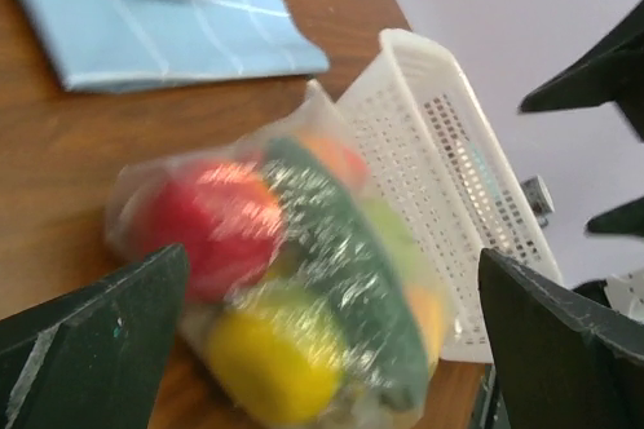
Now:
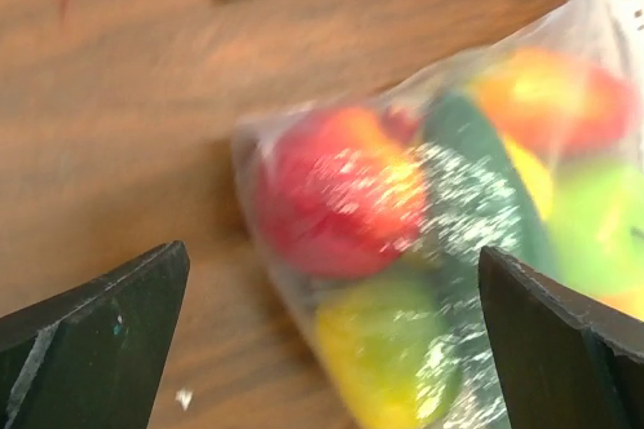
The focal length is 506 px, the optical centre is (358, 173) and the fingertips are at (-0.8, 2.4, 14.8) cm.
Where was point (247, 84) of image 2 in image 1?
[93, 166]
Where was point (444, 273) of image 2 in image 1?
[313, 269]
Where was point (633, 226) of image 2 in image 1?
[401, 237]
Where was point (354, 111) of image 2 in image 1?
[217, 156]
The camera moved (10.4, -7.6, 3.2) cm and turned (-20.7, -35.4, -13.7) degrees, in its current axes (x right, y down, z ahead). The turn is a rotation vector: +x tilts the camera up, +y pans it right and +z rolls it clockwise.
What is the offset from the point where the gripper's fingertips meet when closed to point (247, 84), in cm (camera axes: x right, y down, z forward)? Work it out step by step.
Match in image 1: (93, 166)
Lens distortion: small
With the camera's turn undone = (93, 166) rotated by (20.7, 35.4, 13.7) degrees = (452, -45)
Parallax in x = 452 - 247 = 205 px
Pixels from centre = 452 - 358 = 94 px
Depth = (focal length * move right - pixels from centre * move ahead) / parallax = (506 * 10.4 - 94 * 3.2) / 205 = (5262.4 - 300.8) / 205 = 4961.6 / 205 = 24.2 cm
Right of the camera = (x - centre x) * depth / focal length = (247 - 358) * 24.2 / 506 = -5.3 cm
Down from the camera = (y - centre y) * depth / focal length = (84 - 173) * 24.2 / 506 = -4.3 cm
Offset = (right, down, depth) - fingertips = (-5.3, -4.3, 24.2) - (-0.8, 2.4, 14.8) = (-4.5, -6.7, 9.4) cm
Between the fingers? no
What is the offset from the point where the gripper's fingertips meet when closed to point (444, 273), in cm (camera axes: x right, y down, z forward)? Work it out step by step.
Match in image 1: (313, 269)
Lens distortion: small
With the camera's turn undone = (313, 269) rotated by (20.7, 35.4, 13.7) degrees = (652, 108)
Parallax in x = 652 - 444 = 208 px
Pixels from centre = 652 - 358 = 294 px
Depth = (focal length * move right - pixels from centre * move ahead) / parallax = (506 * 10.4 - 294 * 3.2) / 208 = (5262.4 - 940.8) / 208 = 4321.6 / 208 = 20.8 cm
Right of the camera = (x - centre x) * depth / focal length = (444 - 358) * 20.8 / 506 = 3.5 cm
Down from the camera = (y - centre y) * depth / focal length = (273 - 173) * 20.8 / 506 = 4.1 cm
Offset = (right, down, depth) - fingertips = (3.5, 4.1, 20.8) - (-0.8, 2.4, 14.8) = (4.3, 1.7, 6.0) cm
Between the fingers? no
